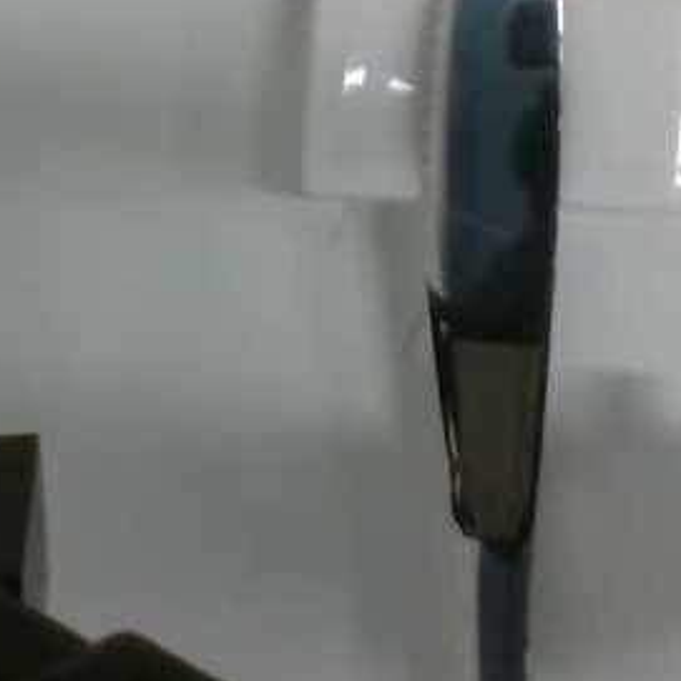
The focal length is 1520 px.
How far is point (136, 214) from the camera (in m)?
0.246
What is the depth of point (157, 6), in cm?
24.3
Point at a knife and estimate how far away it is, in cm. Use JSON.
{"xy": [498, 51], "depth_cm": 20.4}
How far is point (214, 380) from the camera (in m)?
0.245
